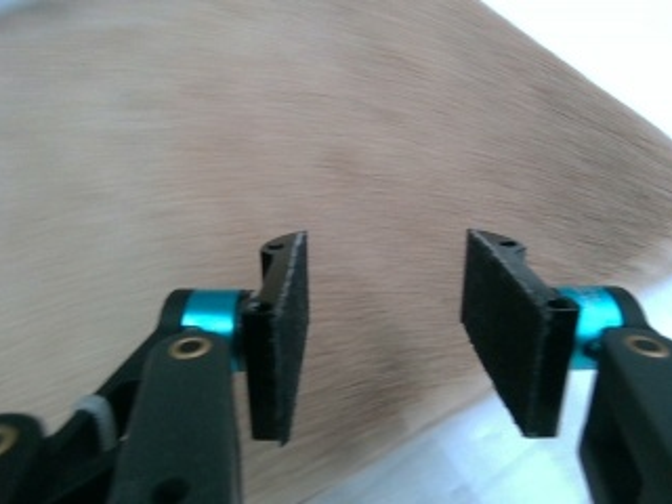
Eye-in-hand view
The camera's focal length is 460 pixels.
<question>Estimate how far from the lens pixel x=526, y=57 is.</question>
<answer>0.220 m</answer>
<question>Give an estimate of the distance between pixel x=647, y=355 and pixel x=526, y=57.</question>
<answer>0.195 m</answer>
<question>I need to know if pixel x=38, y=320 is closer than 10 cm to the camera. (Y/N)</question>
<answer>N</answer>
